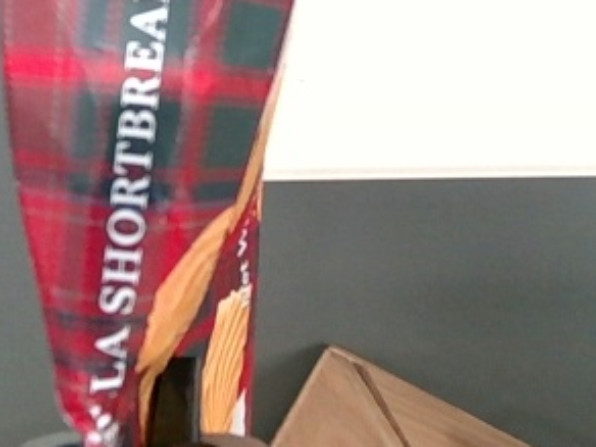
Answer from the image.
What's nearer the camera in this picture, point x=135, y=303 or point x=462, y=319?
point x=135, y=303
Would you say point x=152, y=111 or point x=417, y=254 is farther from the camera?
point x=417, y=254
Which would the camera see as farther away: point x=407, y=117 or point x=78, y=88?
point x=407, y=117
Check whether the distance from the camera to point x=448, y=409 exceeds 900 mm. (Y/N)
N.
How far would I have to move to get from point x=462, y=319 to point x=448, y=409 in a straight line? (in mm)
57
